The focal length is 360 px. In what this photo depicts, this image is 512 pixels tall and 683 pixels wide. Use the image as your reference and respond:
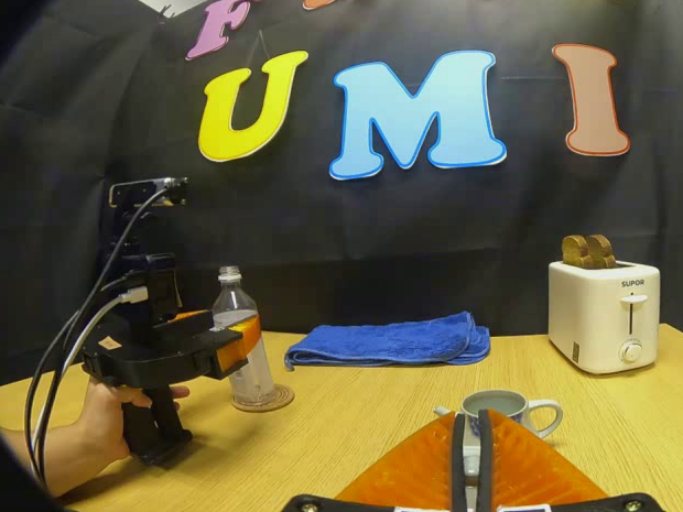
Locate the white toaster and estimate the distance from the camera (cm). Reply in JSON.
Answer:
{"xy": [605, 314], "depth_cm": 34.3}

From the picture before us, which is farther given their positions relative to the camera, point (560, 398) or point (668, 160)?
point (668, 160)

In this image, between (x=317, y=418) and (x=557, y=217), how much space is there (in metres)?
0.559

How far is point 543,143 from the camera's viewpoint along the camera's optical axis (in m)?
0.556

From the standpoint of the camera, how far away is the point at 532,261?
580mm

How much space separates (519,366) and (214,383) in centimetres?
49.6

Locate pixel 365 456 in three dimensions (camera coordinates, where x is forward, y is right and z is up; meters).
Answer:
(0.303, 0.006, -0.224)

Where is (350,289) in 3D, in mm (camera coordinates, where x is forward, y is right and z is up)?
(720, 18, -76)

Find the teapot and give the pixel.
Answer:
(508,409)

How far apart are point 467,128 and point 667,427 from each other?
0.639 metres

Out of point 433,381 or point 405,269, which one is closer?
point 433,381

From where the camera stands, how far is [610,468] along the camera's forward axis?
0.595ft

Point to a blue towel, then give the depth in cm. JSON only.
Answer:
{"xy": [387, 340], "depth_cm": 58.6}

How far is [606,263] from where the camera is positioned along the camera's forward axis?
40.1 cm

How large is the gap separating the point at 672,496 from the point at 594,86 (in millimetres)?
788

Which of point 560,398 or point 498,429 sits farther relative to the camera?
point 560,398

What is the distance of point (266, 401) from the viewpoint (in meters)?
0.446

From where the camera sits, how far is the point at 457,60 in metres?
0.603

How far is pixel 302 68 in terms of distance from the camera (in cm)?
72.9

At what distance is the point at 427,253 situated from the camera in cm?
65.1

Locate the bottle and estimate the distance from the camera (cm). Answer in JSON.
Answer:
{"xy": [253, 382], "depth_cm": 44.1}
